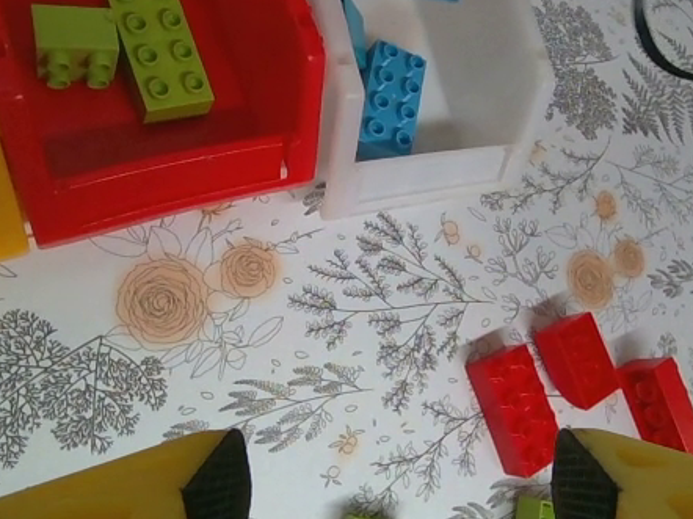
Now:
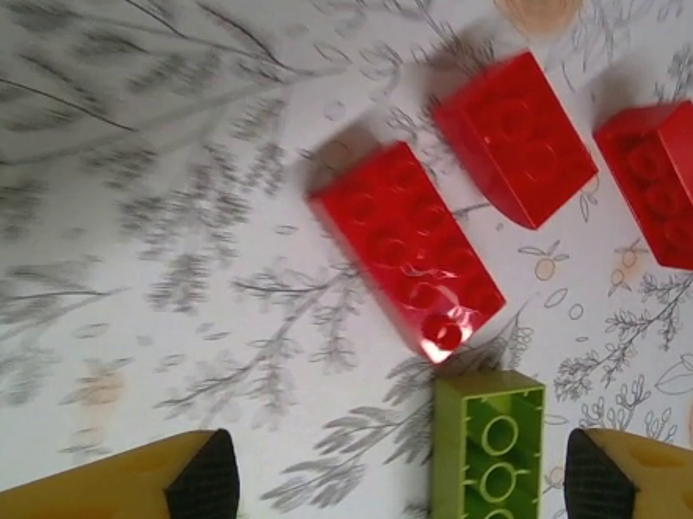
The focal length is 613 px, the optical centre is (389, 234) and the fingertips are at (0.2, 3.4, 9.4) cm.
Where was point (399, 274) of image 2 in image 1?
[517, 414]
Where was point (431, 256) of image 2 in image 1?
[533, 410]
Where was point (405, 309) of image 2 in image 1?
[515, 437]
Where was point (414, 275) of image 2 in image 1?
[523, 418]
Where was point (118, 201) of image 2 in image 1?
[380, 342]
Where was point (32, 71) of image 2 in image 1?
[359, 269]
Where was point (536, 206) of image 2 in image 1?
[588, 397]
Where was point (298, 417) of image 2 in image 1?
[440, 497]
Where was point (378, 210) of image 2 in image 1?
[509, 376]
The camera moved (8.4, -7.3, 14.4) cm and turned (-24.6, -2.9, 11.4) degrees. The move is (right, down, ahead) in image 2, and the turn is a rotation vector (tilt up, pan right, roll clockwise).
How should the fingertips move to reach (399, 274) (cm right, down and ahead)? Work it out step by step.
In image 1: (517, 414)
Lens distortion: small
Without the rotation = (517, 414) rotated by (24.6, 2.9, -11.4) degrees = (553, 116)
Parallax in y = 116 − 274 = -158 px
Pixels from centre = 116 − 234 = -118 px
Depth = (focal length × move down − pixels from centre × move ahead) / parallax = (613 × (-7.3) − (-118) × 14.4) / (-158) = (-4474.9 − (-1699.2)) / (-158) = -2775.7 / (-158) = 17.6 cm
Right of the camera = (x − centre x) × depth / focal length = (399 − 389) × 17.6 / 613 = 0.3 cm
Down from the camera = (y − centre y) × depth / focal length = (274 − 234) × 17.6 / 613 = 1.1 cm
From the fingertips = (right, down, depth) − fingertips = (0.3, 1.1, 17.6) − (0.2, 3.4, 9.4) = (0.1, -2.3, 8.2) cm
Between the fingers? no
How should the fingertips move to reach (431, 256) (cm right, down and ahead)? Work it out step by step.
In image 1: (533, 410)
Lens distortion: small
Without the rotation = (533, 410) rotated by (24.6, 2.9, -11.4) degrees = (569, 109)
Parallax in y = 109 − 256 = -147 px
Pixels from centre = 109 − 234 = -125 px
Depth = (focal length × move down − pixels from centre × move ahead) / parallax = (613 × (-7.3) − (-125) × 14.4) / (-147) = (-4474.9 − (-1800)) / (-147) = -2674.9 / (-147) = 18.2 cm
Right of the camera = (x − centre x) × depth / focal length = (431 − 389) × 18.2 / 613 = 1.2 cm
Down from the camera = (y − centre y) × depth / focal length = (256 − 234) × 18.2 / 613 = 0.7 cm
From the fingertips = (right, down, depth) − fingertips = (1.2, 0.7, 18.2) − (0.2, 3.4, 9.4) = (1.0, -2.7, 8.8) cm
Between the fingers? no
